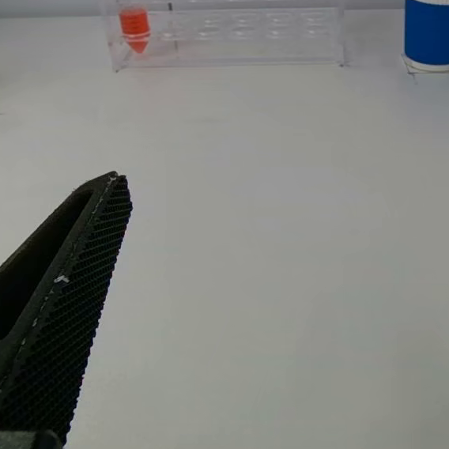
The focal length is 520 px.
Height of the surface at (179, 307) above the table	0.0 cm
